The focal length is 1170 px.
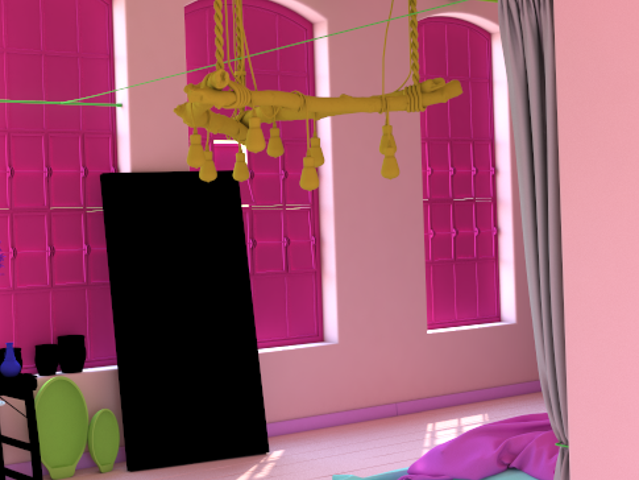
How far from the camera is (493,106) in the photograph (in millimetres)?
11871

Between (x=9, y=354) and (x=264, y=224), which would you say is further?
(x=264, y=224)

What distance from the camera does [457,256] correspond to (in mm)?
11539

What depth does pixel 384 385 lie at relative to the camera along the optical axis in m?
10.6

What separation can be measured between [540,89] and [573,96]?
0.38 metres

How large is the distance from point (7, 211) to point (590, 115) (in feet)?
16.1

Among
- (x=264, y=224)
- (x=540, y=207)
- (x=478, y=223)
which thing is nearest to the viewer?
(x=540, y=207)

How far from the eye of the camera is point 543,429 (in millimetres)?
7454

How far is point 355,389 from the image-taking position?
10.4 meters

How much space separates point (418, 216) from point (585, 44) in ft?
19.6

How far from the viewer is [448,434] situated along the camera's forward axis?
9.71 meters

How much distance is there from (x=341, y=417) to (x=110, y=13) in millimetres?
3967

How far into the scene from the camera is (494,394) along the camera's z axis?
37.7ft

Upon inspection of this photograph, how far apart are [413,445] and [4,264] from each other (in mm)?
3459

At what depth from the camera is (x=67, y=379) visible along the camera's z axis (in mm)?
8270

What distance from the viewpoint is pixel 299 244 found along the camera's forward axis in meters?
10.2

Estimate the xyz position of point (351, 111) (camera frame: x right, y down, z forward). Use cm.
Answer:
(17, -69, 633)

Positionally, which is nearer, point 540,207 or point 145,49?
point 540,207

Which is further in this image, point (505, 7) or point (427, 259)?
point (427, 259)

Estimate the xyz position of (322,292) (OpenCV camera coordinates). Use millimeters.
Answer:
(18, 460, 10396)

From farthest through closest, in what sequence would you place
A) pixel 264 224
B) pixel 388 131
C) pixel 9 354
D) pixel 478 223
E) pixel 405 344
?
1. pixel 478 223
2. pixel 405 344
3. pixel 264 224
4. pixel 9 354
5. pixel 388 131

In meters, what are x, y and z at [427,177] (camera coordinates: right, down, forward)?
(1.02, -0.60, 11.28)

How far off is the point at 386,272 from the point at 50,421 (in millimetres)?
3546
